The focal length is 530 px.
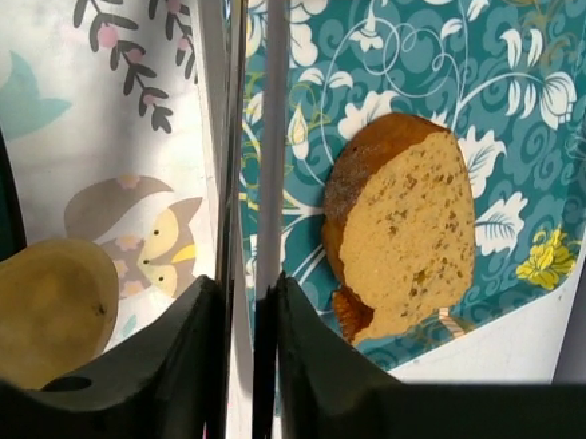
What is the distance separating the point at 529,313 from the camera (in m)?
0.42

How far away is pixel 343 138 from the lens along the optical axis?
25.4 cm

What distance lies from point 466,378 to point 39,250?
0.35 m

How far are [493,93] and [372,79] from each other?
88mm

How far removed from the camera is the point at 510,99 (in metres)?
0.31

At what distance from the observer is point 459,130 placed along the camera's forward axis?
294mm

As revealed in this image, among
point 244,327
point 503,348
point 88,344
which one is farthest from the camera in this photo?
point 503,348

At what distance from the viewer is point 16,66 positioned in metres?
0.17

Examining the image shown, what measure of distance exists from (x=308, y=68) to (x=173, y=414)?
175 mm

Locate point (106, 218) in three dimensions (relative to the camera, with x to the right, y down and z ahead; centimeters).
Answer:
(-7.5, 0.0, 20.8)

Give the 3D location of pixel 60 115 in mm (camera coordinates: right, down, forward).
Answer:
(-84, -37, 185)

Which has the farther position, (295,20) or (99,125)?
(295,20)

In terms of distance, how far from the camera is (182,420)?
0.321 ft

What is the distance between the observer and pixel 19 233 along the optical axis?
174mm

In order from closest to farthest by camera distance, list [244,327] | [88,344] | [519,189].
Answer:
1. [88,344]
2. [244,327]
3. [519,189]

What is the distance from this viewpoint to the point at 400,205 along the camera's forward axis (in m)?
0.26

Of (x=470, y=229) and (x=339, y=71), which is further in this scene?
(x=470, y=229)

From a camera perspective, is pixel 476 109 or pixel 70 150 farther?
pixel 476 109

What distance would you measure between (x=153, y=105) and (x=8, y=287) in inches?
3.52

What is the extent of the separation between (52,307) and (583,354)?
1.564 ft

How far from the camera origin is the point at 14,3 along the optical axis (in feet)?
0.55

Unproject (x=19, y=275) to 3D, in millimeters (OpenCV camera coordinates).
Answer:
(-79, 16, 147)

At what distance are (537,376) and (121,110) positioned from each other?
435 mm
